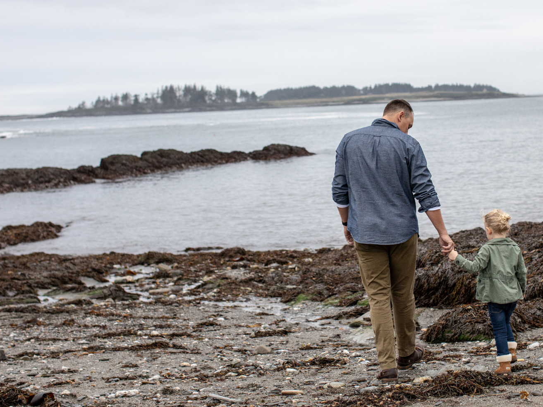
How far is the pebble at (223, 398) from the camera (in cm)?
524.6
